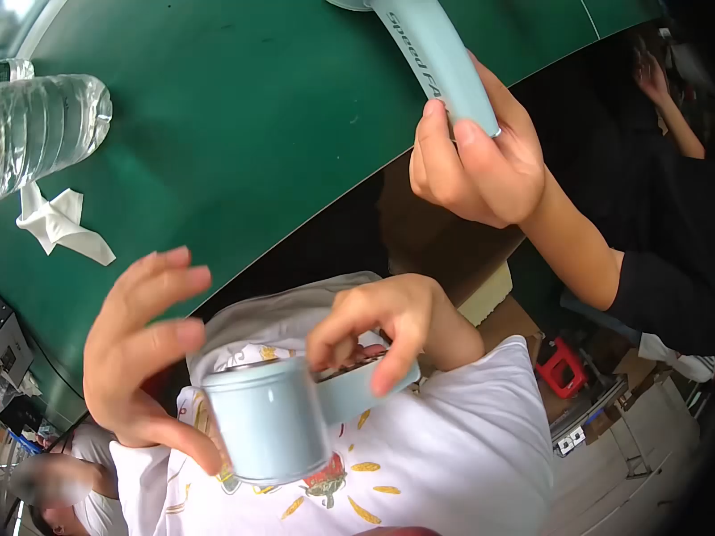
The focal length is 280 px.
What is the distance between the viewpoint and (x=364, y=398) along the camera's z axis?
155mm

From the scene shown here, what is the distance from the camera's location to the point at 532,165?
13.0 cm

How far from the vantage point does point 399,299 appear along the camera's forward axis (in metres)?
0.191

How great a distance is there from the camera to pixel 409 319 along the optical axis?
0.187 metres

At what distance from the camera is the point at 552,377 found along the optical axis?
1878mm

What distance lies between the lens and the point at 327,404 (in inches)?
5.33

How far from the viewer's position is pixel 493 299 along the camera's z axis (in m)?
0.983

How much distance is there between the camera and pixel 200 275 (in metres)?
0.109

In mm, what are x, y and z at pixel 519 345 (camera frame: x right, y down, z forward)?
(203, 97, 289)

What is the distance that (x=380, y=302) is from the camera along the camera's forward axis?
0.183m

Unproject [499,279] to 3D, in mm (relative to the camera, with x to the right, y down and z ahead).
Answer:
(541, 45, 944)

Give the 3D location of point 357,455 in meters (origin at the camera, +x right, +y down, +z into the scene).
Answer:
(0.004, 0.140, 0.170)
